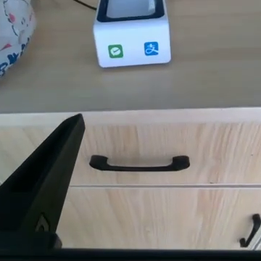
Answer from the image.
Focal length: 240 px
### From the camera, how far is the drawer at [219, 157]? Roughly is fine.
12 inches

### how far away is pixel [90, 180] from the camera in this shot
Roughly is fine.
14 inches

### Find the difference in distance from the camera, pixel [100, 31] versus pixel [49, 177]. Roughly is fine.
8 inches

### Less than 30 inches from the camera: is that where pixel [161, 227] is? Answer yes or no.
Yes

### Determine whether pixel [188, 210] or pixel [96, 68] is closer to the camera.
Pixel [96, 68]

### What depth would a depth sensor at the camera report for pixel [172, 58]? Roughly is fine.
13 inches

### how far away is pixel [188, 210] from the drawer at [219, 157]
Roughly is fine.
6 inches

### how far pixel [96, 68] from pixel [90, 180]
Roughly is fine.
6 inches

